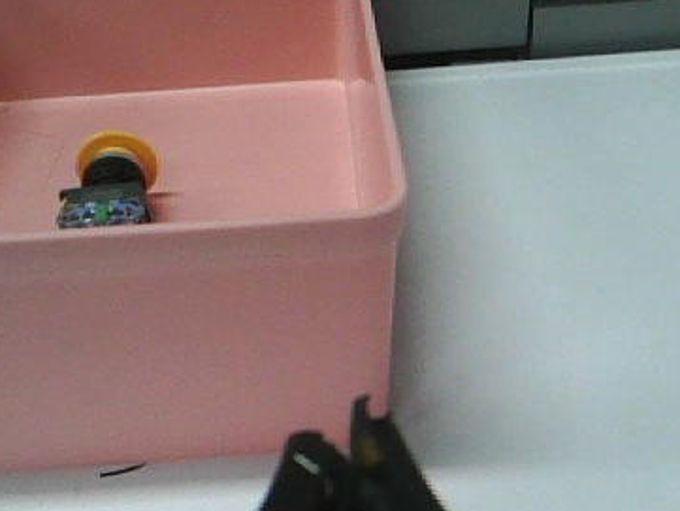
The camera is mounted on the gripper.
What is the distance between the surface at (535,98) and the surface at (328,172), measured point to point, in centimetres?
14
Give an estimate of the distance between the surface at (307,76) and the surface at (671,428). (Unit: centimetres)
32
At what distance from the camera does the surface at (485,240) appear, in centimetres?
42
